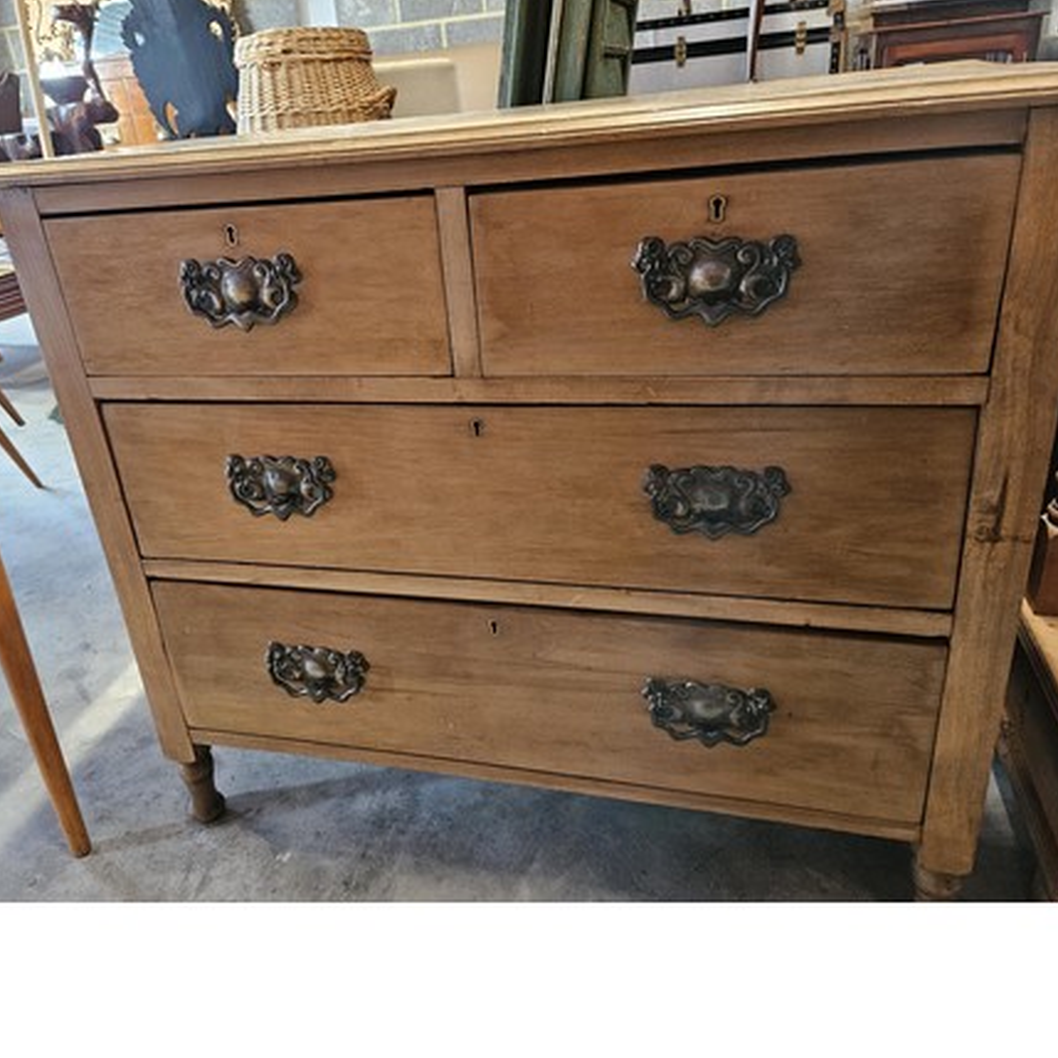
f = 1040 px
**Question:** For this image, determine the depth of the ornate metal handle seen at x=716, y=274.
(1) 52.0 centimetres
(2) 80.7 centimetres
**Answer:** 2

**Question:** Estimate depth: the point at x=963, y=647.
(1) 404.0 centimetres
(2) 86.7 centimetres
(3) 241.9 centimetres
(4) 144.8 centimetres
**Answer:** 2

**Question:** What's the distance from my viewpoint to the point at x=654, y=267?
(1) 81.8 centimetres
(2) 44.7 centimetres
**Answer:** 1

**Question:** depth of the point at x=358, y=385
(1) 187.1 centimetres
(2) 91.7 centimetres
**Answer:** 2

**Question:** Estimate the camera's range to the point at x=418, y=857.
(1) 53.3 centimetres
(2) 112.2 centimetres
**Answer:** 2

